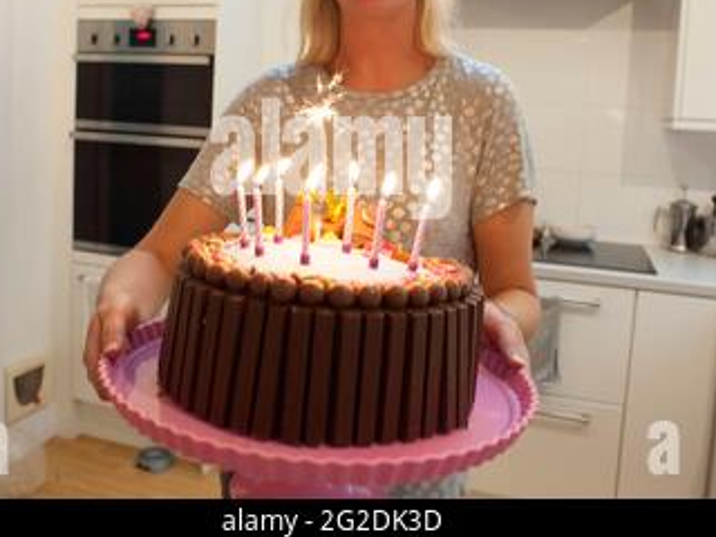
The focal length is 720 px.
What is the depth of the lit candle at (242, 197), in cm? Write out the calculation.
Endpoints: (245, 159), (241, 247)
Physical span ≈ 9.9 cm
Apparent span = √((245 − 241)² + (247 − 159)²) = 88 px
Distance = focal length × physical span ÷ apparent span = 720 × 9.9 ÷ 88 = 81.0 cm
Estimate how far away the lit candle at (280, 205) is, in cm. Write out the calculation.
Endpoints: (283, 158), (276, 242)
Physical span ≈ 9.6 cm
Apparent span = √((283 − 276)² + (242 − 158)²) = 84 px
Distance = focal length × physical span ÷ apparent span = 720 × 9.6 ÷ 84 = 82.3 cm
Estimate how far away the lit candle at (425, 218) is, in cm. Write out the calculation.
Endpoints: (437, 177), (409, 270)
Physical span ≈ 9.9 cm
Apparent span = √((437 − 409)² + (270 − 177)²) = 97 px
Distance = focal length × physical span ÷ apparent span = 720 × 9.9 ÷ 97 = 73.5 cm
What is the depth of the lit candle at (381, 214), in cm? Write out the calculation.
Endpoints: (391, 171), (371, 268)
Physical span ≈ 10.0 cm
Apparent span = √((391 − 371)² + (268 − 171)²) = 99 px
Distance = focal length × physical span ÷ apparent span = 720 × 10.0 ÷ 99 = 72.7 cm
